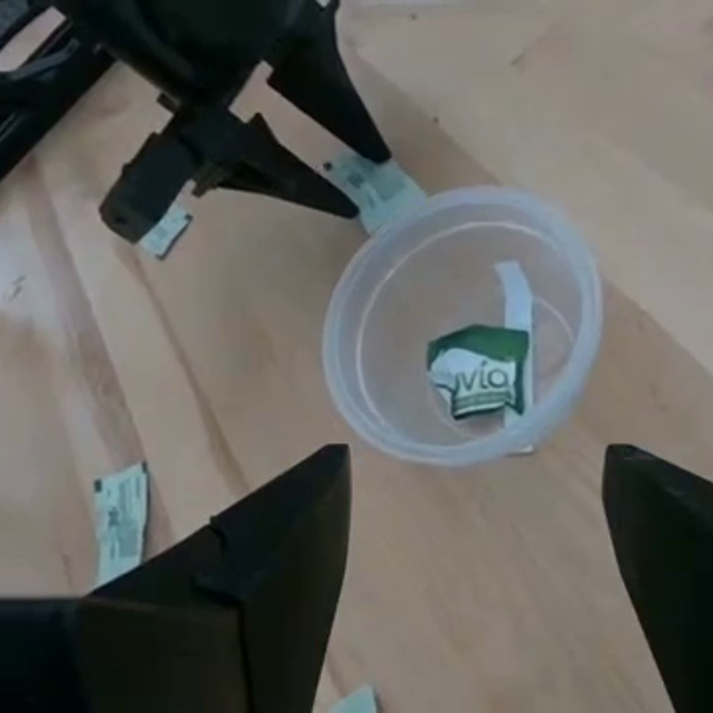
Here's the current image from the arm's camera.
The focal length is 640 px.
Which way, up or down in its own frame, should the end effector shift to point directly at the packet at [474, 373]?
down
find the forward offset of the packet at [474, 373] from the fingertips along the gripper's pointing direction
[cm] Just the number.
15.5
